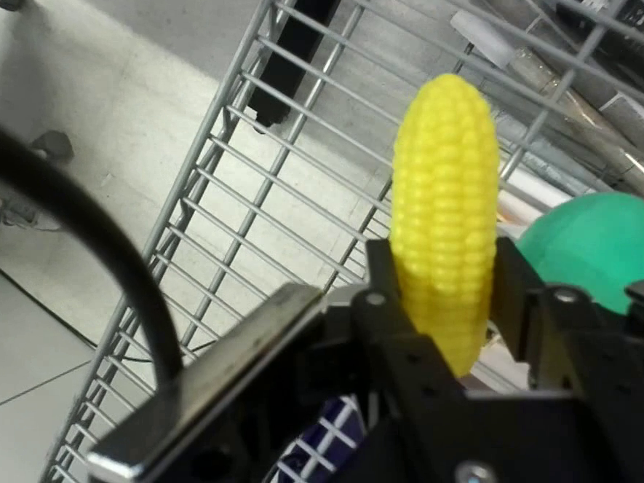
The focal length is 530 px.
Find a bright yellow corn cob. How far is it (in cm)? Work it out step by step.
Position in the image: (443, 219)
Edge pixels: (392, 222), (495, 226)
Span in pixels = √((495 − 392)² + (226 − 222)²) = 103 px
True span ≈ 3.0 cm
Distance = focal length × true span / span in pixels = 530 × 3.0 / 103 = 15.4 cm
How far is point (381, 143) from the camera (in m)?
1.016
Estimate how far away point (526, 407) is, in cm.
9.3
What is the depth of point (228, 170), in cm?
113.4
